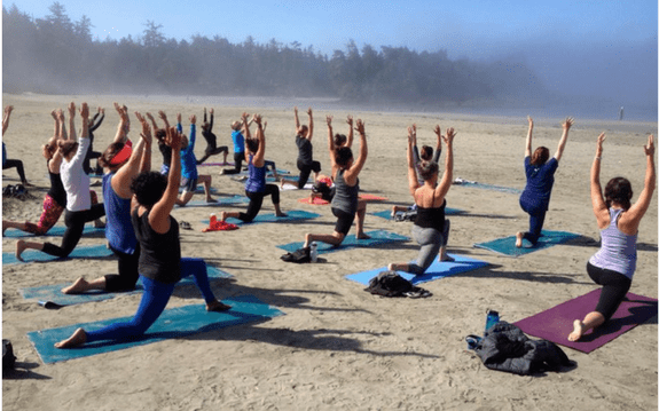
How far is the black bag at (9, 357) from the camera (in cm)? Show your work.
Edge pixels: (7, 339), (7, 371)
Physical span: about 25.6 cm
Apparent span = 371 - 339 = 32 px
Focal length: about 590 px
Depth = focal length * physical span / apparent span = 590 * 25.6 / 32 = 472.0 cm
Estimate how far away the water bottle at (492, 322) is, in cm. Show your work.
Edge pixels: (490, 309), (486, 331)
Physical span: about 21.5 cm
Apparent span = sqrt((490 - 486)^2 + (331 - 309)^2) = 22 px
Depth = focal length * physical span / apparent span = 590 * 21.5 / 22 = 576.6 cm
